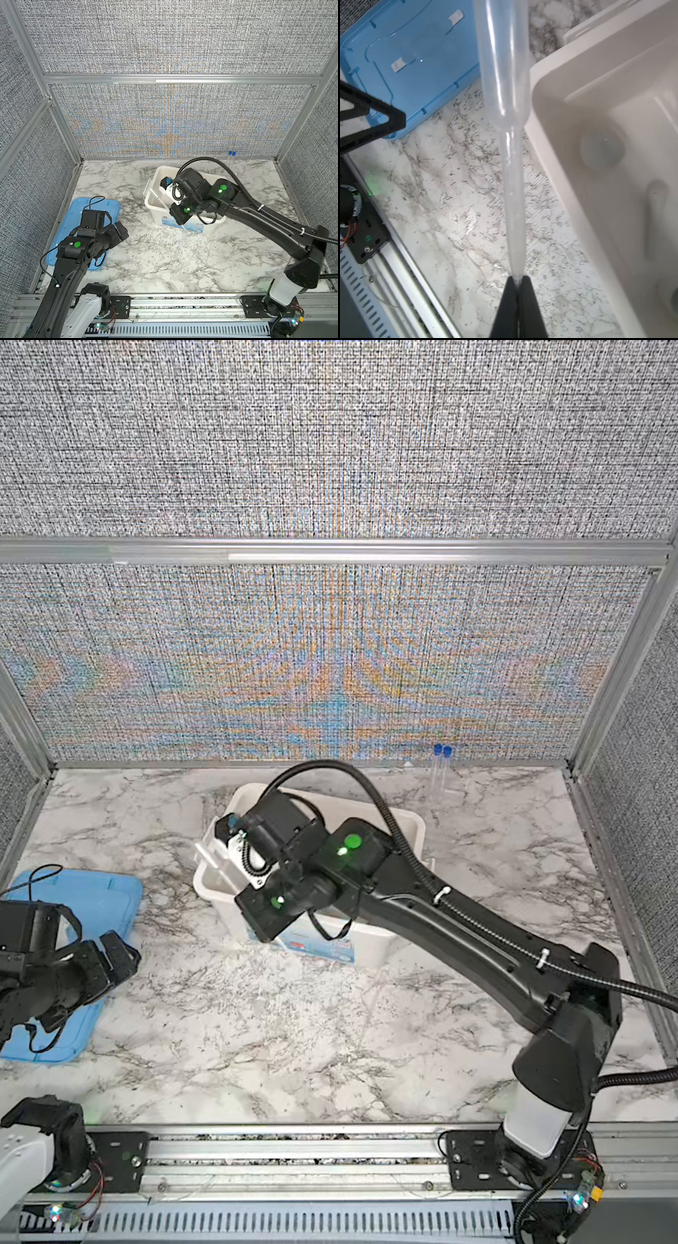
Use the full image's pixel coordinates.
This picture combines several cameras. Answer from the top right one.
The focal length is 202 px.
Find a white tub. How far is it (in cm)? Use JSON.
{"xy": [551, 103], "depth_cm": 20.7}
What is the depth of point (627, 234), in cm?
30.3
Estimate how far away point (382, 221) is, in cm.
36.3
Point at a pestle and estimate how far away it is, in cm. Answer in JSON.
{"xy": [654, 212], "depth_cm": 30.1}
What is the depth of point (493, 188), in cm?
34.0
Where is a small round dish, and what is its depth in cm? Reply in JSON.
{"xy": [602, 149], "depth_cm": 32.1}
